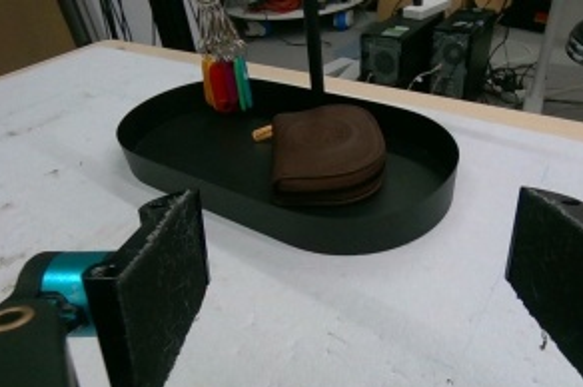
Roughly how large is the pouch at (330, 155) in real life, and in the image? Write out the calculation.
Physical size ≈ 8.1 cm
Endpoints: (275, 157), (387, 153)
Size in the image = √((387 − 275)² + (157 − 153)²) = 112 px
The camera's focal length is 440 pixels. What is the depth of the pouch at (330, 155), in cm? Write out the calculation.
Depth = focal length × physical size / size in the image = 440 × 8.1 / 112 = 31.8 cm
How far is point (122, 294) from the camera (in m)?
0.069
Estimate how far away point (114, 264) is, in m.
0.074
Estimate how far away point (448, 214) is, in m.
0.297
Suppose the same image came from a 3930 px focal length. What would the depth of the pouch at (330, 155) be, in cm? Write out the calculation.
Depth = focal length × physical size / size in the image = 3930 × 8.1 / 112 = 284.2 cm
